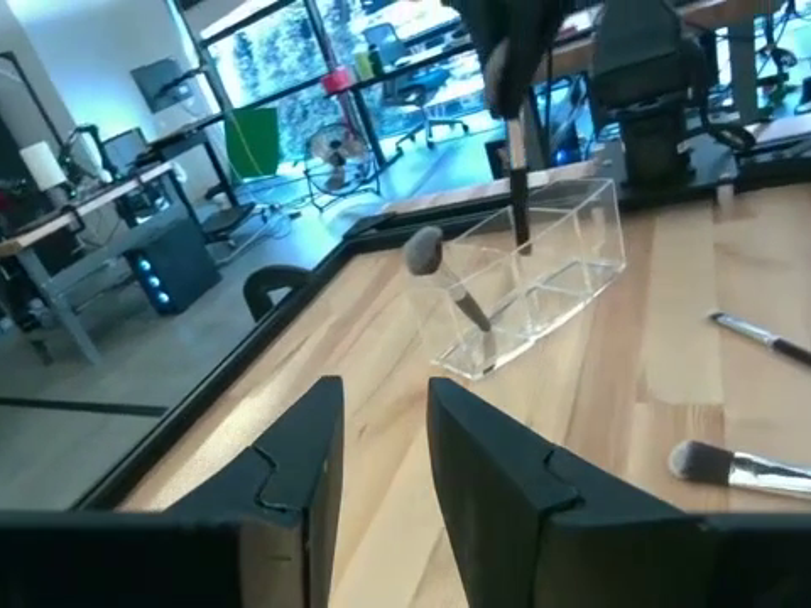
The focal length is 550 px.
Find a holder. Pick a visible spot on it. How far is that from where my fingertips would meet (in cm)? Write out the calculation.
Where the fingertips would meet: at (388, 405), depth ≈ 11.0 cm
Holder: at (534, 281), depth ≈ 44.2 cm
Ahead = object depth - fingertip depth = 44.2 - 11.0 = 33.2 cm
Right of the fingertips ≈ 14.9 cm
Down from the fingertips ≈ -4.2 cm
Total distance = sqrt(ahead^2 + right^2 + down^2) = sqrt(33.2^2 + 14.9^2 + (-4.2)^2) = 36.6 cm
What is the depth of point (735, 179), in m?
0.504
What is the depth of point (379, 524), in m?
0.331
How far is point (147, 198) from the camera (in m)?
3.883
